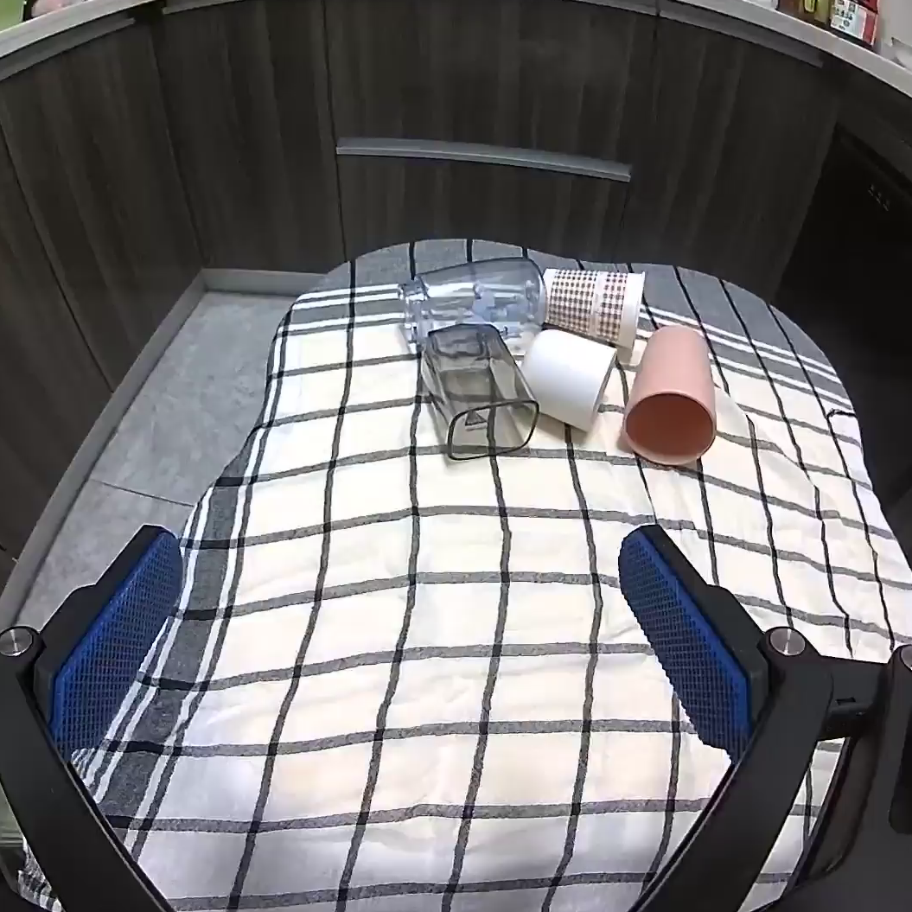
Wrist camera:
For this image, determine the depth of the patterned cup located at x=593, y=302. A rough figure will do.
=> 44 centimeters.
Width of the white cup located at x=569, y=377 please. A rough figure will do.
=> 6 centimeters.
What's the camera depth reading for the white cup located at x=569, y=377? A rough figure will do.
=> 37 centimeters.
In terms of depth, which comes first from the camera: the checked cloth located at x=450, y=615 or the smoky square cup located at x=481, y=394?
=> The checked cloth.
